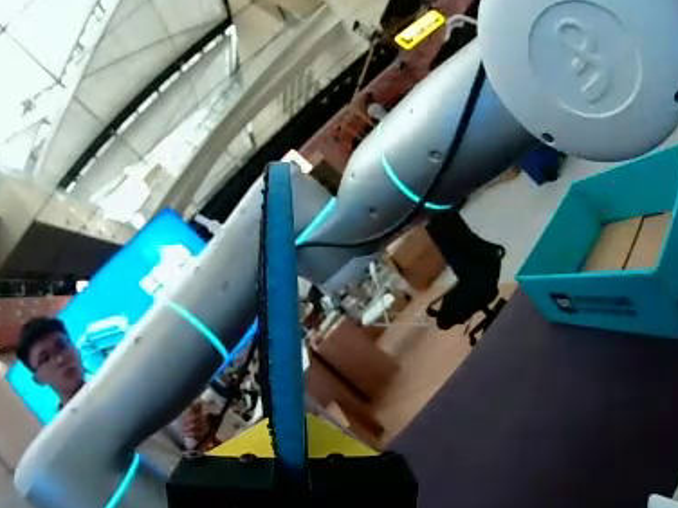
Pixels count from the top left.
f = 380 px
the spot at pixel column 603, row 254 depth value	0.70 m
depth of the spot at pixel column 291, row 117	7.04 m
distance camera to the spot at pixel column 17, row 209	4.06 m
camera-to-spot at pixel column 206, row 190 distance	6.84 m
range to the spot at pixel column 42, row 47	2.97 m
